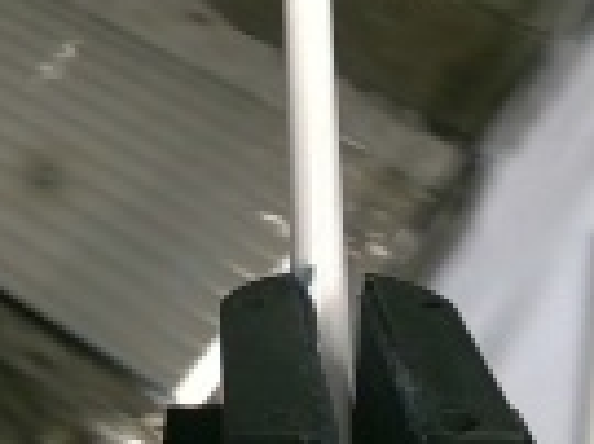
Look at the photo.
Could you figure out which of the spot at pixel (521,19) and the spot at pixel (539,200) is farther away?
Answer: The spot at pixel (539,200) is further away.
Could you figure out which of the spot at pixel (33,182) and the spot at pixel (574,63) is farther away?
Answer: The spot at pixel (574,63) is further away.
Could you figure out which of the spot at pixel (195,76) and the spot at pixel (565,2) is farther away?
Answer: The spot at pixel (195,76) is further away.
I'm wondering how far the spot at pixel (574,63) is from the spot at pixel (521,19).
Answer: 102 millimeters or so.
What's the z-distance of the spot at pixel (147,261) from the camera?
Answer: It's 302 millimeters away.
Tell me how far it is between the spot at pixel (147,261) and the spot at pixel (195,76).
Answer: They're about 85 millimeters apart.
